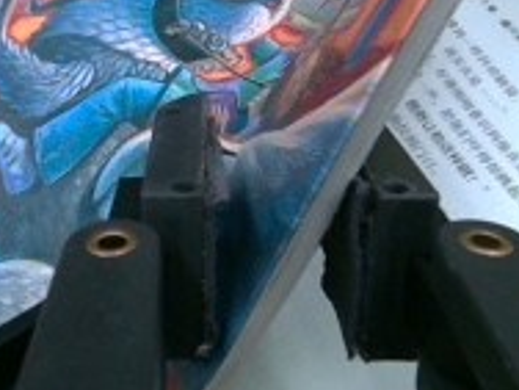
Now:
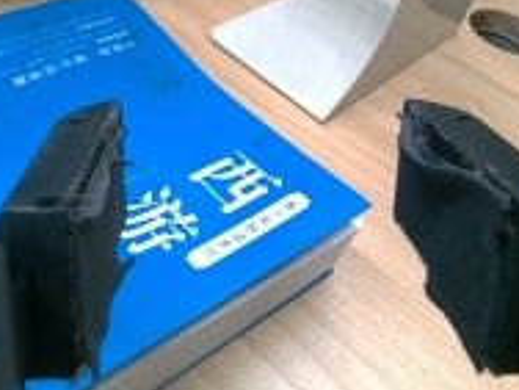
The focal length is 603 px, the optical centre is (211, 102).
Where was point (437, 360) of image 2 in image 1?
out of view
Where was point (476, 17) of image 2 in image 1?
out of view
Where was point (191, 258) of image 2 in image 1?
out of view
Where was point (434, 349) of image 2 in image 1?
out of view
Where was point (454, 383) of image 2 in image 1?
out of view
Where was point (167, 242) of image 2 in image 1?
out of view
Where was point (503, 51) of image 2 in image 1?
out of view
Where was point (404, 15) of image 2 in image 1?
out of view
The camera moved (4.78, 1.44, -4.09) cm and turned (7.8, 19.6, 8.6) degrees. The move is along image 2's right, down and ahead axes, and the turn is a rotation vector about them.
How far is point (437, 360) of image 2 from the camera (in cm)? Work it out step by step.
Same point in image 1: out of view, so can't triangulate
Depth by eye ~ 21.0 cm
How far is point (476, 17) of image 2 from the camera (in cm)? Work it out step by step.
Same point in image 1: out of view, so can't triangulate
Depth by eye ~ 38.7 cm
